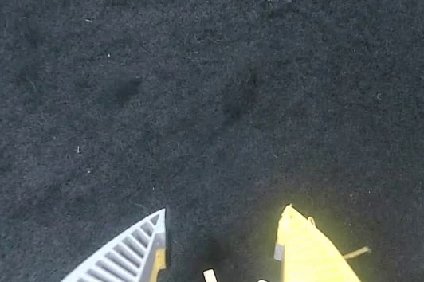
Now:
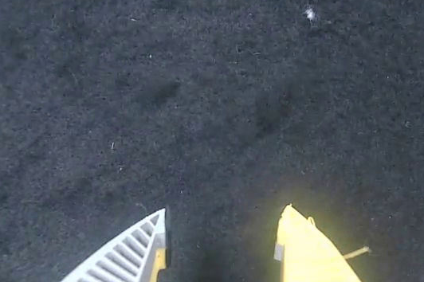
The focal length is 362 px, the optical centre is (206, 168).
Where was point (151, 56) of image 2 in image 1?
[109, 55]
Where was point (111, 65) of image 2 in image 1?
[69, 68]
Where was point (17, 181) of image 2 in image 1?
out of view
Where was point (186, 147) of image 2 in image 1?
[153, 143]
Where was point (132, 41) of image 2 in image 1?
[89, 41]
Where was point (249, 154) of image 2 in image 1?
[219, 143]
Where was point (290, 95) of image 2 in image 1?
[256, 79]
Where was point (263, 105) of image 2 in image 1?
[229, 92]
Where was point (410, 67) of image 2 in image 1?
[376, 38]
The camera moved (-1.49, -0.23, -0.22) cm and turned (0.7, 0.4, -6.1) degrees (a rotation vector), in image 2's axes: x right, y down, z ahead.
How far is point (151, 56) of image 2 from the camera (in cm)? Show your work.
In image 1: (109, 55)
Lens distortion: small
With the camera's turn undone = (109, 55) rotated by (-0.7, -0.4, 6.1) degrees = (119, 50)
Shift in x = 119 - 151 = -32 px
Pixels from centre = 119 - 206 = -87 px
Depth = (focal length * move right - pixels from centre * move ahead) / shift = (362 * (-1.49) - (-87) * (-0.22)) / (-32) = (-539.38 - 19.14) / (-32) = -558.52 / (-32) = 17.5 cm
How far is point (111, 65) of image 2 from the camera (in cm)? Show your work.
In image 1: (69, 68)
Lens distortion: small
With the camera's turn undone = (69, 68) rotated by (-0.7, -0.4, 6.1) degrees = (78, 58)
Shift in x = 78 - 111 = -33 px
Pixels from centre = 78 - 206 = -128 px
Depth = (focal length * move right - pixels from centre * move ahead) / shift = (362 * (-1.49) - (-128) * (-0.22)) / (-33) = (-539.38 - 28.16) / (-33) = -567.54 / (-33) = 17.2 cm
